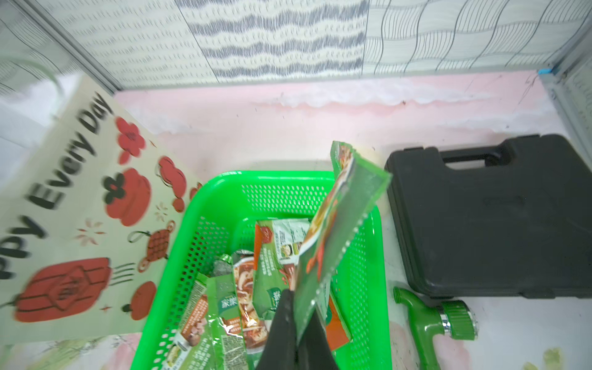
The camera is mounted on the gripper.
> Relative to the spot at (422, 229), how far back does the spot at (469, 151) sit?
Taking the spot at (422, 229) as the reference, the spot at (469, 151) is farther away by 5.9 cm.
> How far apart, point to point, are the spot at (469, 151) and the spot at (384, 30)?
The direct distance between the spot at (469, 151) and the spot at (384, 30) works out to 29.2 cm.
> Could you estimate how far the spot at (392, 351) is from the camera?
The camera depth at the spot at (392, 351) is 26.5 cm.
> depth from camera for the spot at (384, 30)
The range from the camera to the spot at (384, 30) is 43.8 cm.
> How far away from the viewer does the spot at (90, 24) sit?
In camera coordinates, the spot at (90, 24) has a depth of 54.2 cm.
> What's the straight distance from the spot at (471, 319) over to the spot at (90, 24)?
The spot at (90, 24) lies at a distance from the spot at (471, 319) of about 95.7 cm.
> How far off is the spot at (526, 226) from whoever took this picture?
The range from the camera to the spot at (526, 226) is 24.4 cm.
